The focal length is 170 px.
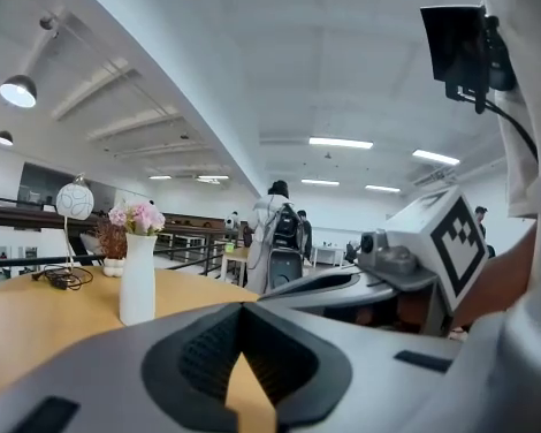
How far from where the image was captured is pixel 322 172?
19.261 ft

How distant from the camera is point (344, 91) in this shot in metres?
2.720

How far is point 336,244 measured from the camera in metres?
6.122

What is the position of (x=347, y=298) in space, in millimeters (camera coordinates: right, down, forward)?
(55, 56, 113)

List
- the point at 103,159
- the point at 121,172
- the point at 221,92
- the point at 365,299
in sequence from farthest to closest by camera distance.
the point at 121,172 > the point at 103,159 > the point at 221,92 > the point at 365,299

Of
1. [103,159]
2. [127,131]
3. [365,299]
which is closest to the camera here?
[365,299]

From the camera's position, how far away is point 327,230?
6136 mm

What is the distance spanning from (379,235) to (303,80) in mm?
3426

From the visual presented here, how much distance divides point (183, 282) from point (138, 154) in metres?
6.430

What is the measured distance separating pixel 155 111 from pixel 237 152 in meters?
2.614

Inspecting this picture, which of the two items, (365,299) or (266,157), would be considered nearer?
(365,299)

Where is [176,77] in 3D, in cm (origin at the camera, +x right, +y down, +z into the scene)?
(-71.8, -115.9, 107.2)

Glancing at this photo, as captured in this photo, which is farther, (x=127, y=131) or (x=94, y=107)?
(x=127, y=131)

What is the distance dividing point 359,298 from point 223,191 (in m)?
6.125

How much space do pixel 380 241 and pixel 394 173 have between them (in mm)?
6693

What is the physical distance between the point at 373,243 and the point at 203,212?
6382 mm

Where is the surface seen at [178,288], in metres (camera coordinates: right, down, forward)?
(-0.355, 0.289, 0.595)

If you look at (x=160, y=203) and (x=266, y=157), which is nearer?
(x=266, y=157)

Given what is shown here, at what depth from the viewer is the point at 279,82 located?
2.665 meters

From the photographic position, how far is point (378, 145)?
4096 millimetres

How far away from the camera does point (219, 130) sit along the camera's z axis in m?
1.974

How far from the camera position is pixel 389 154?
439.7cm

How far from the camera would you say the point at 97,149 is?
398.8 cm
